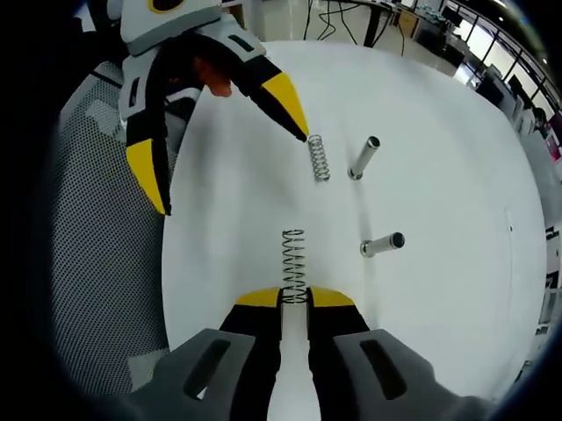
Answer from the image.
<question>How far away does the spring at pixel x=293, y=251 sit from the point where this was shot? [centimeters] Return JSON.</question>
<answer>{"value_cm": 16.8}</answer>
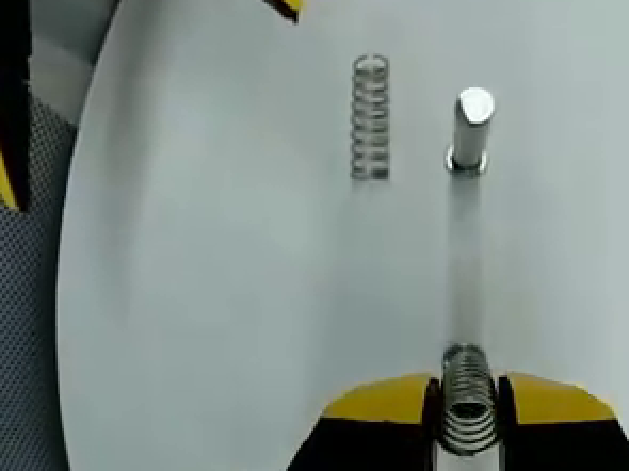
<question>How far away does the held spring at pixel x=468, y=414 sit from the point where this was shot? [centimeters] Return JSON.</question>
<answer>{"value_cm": 10.7}</answer>
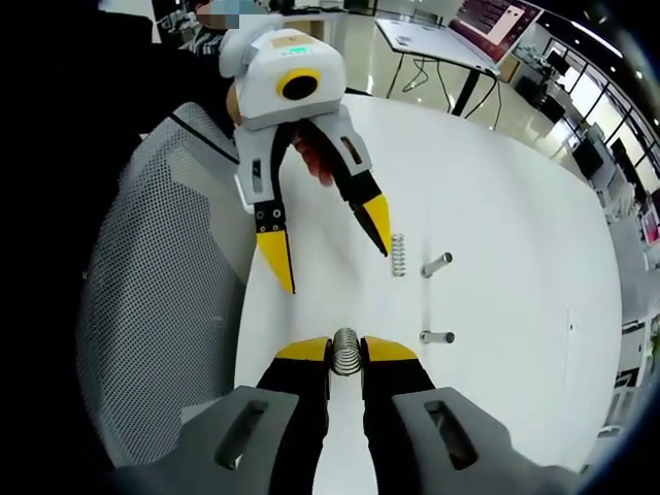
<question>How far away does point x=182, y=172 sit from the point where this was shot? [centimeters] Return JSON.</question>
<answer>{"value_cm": 17.8}</answer>
